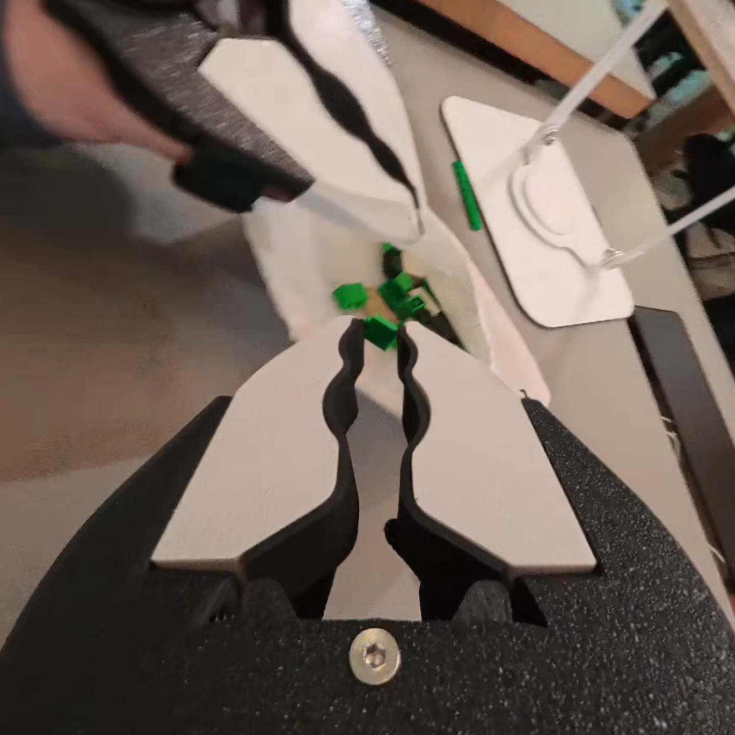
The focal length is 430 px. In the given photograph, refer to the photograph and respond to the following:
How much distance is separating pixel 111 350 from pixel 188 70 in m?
0.12

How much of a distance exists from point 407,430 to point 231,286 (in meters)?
0.14

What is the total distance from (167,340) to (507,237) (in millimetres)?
269

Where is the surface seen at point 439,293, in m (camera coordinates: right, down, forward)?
(0.040, -0.042, 0.238)

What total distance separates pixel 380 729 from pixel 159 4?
0.491 ft

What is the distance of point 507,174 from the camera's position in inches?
14.84

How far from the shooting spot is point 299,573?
2.77 inches

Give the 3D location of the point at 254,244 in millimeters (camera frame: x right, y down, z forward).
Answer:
(-51, -56, 196)

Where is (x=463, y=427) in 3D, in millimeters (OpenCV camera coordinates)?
(20, 12, 87)

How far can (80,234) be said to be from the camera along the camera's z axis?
0.19 m

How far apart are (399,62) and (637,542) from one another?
412 mm

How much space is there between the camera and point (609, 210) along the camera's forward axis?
463mm

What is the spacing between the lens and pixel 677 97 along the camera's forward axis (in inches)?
111.81

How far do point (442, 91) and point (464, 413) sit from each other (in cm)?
39.0

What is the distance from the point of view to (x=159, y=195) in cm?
21.7

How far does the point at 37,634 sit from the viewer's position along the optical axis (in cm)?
5.6

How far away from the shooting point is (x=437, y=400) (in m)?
0.09

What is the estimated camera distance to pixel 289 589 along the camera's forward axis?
0.07m
